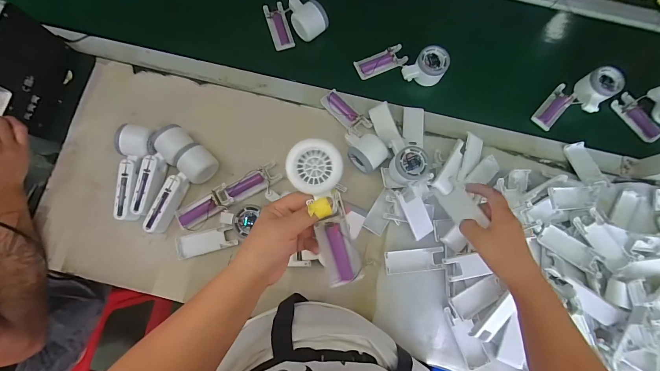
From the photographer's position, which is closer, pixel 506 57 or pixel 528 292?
pixel 528 292

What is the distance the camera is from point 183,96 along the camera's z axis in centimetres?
59.5

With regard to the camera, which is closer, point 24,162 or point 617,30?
point 24,162

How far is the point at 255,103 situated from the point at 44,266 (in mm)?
462

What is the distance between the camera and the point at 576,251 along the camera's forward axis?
52.2 centimetres

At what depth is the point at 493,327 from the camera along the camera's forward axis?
20.07 inches

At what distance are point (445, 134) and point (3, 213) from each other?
762mm

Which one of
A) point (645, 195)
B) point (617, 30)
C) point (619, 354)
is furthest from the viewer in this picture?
point (617, 30)

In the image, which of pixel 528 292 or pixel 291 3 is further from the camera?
pixel 291 3

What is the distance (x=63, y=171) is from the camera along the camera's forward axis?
586mm

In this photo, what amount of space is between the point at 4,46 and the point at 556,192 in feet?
3.04

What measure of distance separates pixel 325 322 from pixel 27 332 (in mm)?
483

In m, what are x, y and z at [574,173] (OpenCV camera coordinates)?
(0.459, -0.023, 0.593)

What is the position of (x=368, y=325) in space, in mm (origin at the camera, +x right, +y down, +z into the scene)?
(55, 200, 450)

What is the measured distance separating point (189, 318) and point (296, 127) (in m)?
0.40

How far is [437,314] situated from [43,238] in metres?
0.70

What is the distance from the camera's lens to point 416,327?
543mm

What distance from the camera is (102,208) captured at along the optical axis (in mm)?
575

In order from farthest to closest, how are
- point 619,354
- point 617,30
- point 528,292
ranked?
point 617,30 > point 619,354 > point 528,292

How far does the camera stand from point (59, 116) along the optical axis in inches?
24.26

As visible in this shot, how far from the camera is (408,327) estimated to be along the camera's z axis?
54.4 centimetres

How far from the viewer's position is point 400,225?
22.08 inches

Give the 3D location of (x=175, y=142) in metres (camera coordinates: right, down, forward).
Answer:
(-0.269, -0.074, 0.549)
